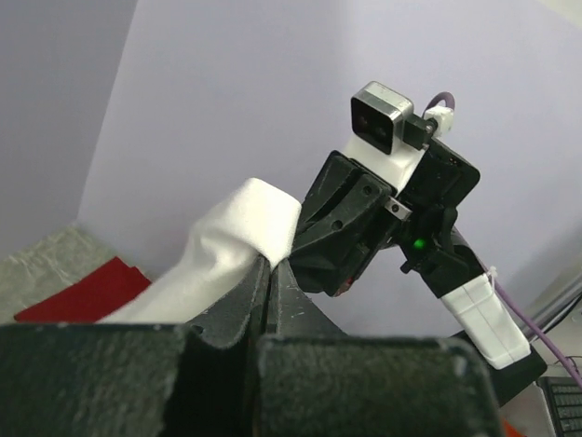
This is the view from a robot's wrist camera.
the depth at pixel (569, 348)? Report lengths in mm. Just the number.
819

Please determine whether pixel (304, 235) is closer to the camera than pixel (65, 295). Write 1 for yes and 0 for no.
1

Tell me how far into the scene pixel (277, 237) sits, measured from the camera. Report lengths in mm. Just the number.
149

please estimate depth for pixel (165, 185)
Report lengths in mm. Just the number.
833

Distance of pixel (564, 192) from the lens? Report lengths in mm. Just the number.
684

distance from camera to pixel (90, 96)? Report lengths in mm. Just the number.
718

